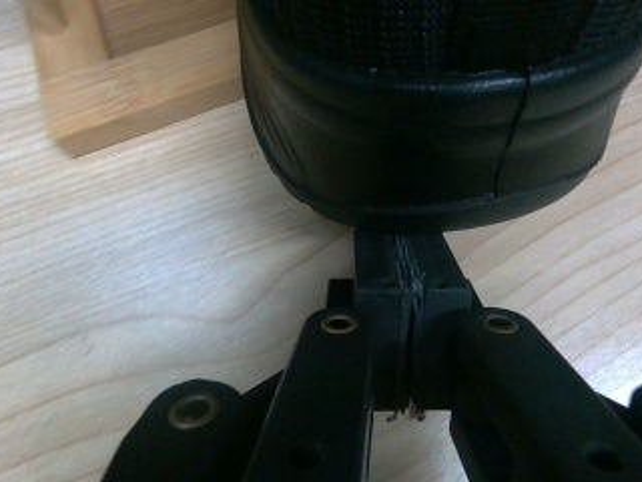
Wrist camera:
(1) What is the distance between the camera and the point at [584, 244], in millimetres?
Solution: Approximately 114 millimetres.
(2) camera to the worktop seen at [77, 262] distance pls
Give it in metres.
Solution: 0.122 metres or so.
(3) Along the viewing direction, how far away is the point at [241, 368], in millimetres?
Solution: Maybe 110 millimetres.
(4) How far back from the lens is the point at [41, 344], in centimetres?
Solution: I'd estimate 11.6 centimetres.
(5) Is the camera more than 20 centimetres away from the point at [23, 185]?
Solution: no
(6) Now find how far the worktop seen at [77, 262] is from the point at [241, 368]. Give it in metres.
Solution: Roughly 0.054 metres.
